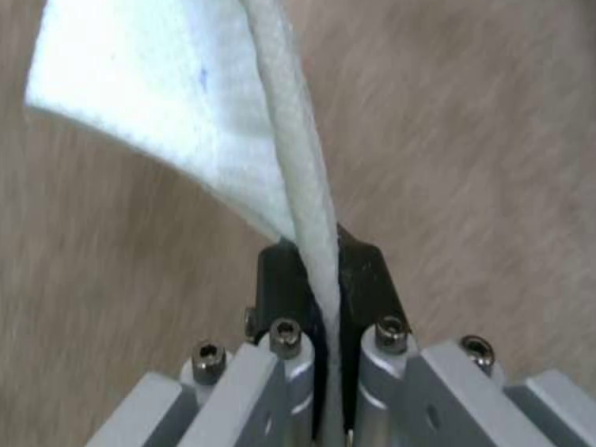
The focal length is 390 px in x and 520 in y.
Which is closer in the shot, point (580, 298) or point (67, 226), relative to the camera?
point (67, 226)

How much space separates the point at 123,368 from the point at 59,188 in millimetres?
90

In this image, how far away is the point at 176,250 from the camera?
0.741 feet

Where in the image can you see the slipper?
[159, 89]

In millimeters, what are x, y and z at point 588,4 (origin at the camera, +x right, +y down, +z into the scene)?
(346, -196, 488)

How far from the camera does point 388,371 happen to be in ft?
0.299

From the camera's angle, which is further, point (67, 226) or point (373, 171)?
point (373, 171)

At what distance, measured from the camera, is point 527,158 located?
350 mm

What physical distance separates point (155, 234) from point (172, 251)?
1.3 cm

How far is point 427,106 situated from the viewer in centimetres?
33.8

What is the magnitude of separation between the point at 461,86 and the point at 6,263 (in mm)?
361

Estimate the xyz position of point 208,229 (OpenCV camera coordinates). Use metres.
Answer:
(-0.055, 0.002, 0.236)

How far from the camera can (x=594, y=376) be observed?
27.9cm

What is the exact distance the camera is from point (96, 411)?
183 millimetres

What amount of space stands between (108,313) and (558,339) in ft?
0.979

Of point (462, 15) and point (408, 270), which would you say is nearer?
point (408, 270)

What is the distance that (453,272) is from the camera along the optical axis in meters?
0.279

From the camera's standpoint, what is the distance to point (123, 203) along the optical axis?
0.227 meters
